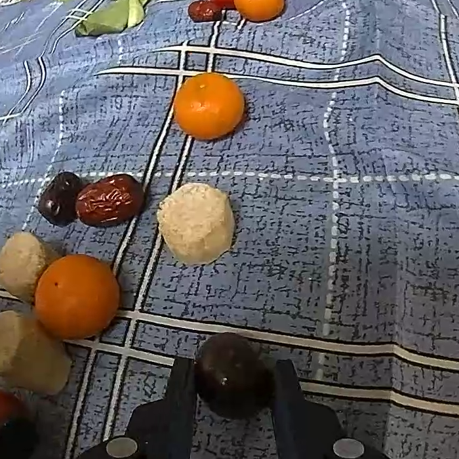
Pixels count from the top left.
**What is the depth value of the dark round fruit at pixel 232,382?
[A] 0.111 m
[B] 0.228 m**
[A] 0.111 m

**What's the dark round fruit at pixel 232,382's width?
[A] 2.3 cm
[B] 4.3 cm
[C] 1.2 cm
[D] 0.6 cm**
[A] 2.3 cm

